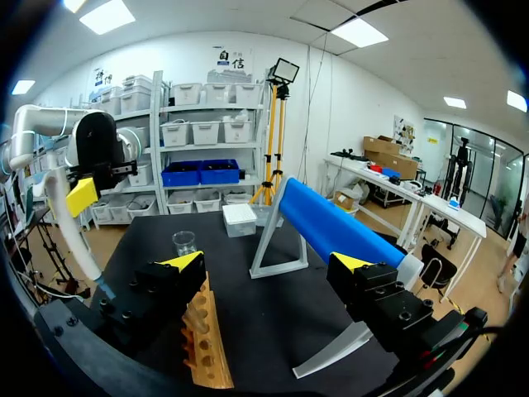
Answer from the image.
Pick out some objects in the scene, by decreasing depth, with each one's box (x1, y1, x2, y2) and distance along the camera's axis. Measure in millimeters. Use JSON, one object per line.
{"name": "cardboard box", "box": [364, 136, 401, 155], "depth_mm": 2618}
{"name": "cardboard box", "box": [365, 151, 418, 179], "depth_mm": 2320}
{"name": "white table", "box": [325, 155, 422, 249], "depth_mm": 1939}
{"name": "white storage bin", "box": [167, 191, 194, 214], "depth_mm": 1888}
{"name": "white storage bin", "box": [194, 189, 221, 213], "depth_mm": 1844}
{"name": "blue plastic bin", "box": [200, 160, 240, 184], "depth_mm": 1711}
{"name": "white storage bin", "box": [127, 195, 157, 219], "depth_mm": 1667}
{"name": "white storage bin", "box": [224, 121, 251, 143], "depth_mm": 1657}
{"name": "blue plastic bin", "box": [161, 160, 203, 187], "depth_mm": 1639}
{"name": "white storage bin", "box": [235, 84, 261, 107], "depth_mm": 1601}
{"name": "white storage bin", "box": [128, 162, 153, 187], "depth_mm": 1580}
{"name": "white storage bin", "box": [190, 122, 221, 145], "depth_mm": 1547}
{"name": "white storage bin", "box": [109, 194, 134, 222], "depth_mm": 1533}
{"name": "white storage bin", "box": [204, 83, 231, 105], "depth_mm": 1529}
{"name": "white storage bin", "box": [160, 122, 190, 147], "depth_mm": 1464}
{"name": "white storage bin", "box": [170, 83, 202, 105], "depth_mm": 1394}
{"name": "white storage bin", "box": [222, 203, 257, 237], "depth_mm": 578}

